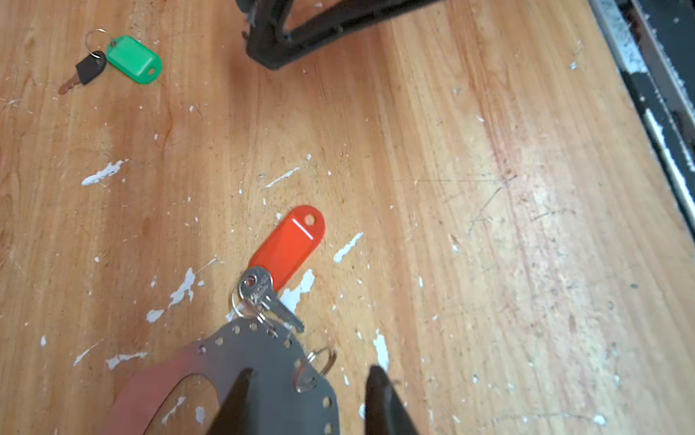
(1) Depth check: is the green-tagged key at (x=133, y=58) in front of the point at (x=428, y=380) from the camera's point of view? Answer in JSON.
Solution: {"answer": false}
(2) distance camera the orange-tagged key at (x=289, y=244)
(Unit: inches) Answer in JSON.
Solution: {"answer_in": 7.6}
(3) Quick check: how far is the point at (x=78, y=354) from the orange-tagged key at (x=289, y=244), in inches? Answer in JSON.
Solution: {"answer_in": 5.0}
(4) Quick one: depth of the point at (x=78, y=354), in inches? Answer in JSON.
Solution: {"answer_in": 7.6}
